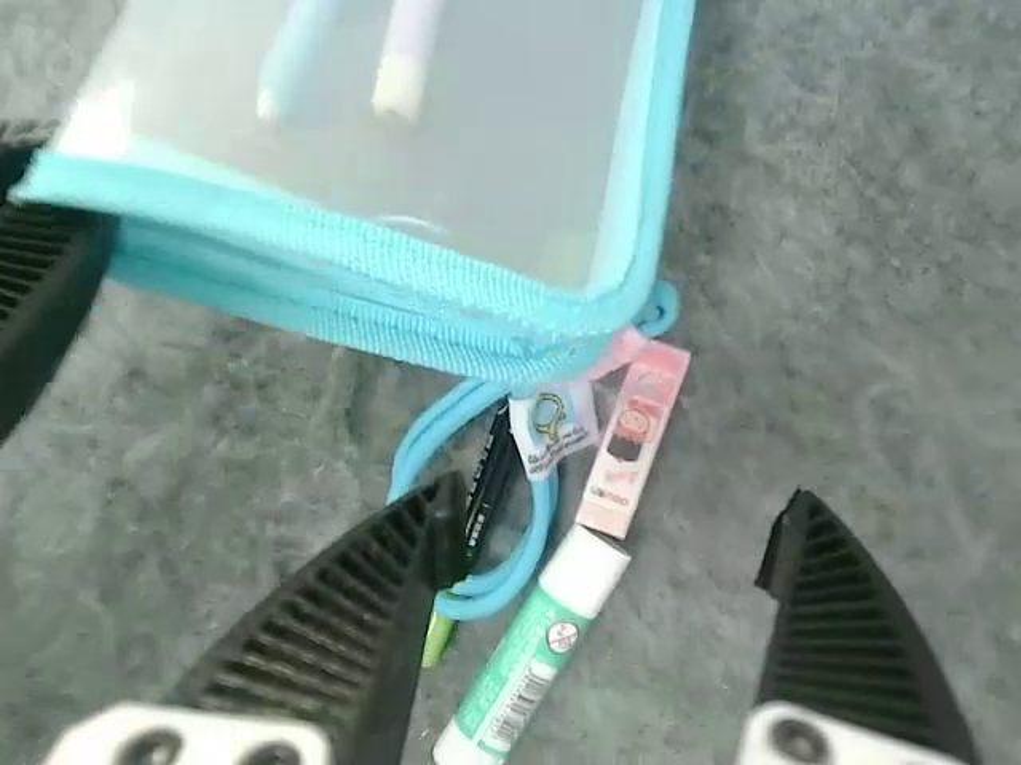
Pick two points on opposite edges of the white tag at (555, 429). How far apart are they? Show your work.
True size ≈ 2.7 cm
Endpoints: (515, 442), (596, 416)
Size in pixels = √((596 − 515)² + (442 − 416)²) = 85 px
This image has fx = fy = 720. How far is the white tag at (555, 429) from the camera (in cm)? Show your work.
Depth = focal length × true size / size in pixels = 720 × 2.7 / 85 = 22.9 cm
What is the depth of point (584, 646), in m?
0.223
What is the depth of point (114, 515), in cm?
22.5
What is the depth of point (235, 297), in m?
0.178
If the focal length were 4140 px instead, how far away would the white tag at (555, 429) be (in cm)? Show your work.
Depth = focal length × true size / size in pixels = 4140 × 2.7 / 85 = 131.5 cm
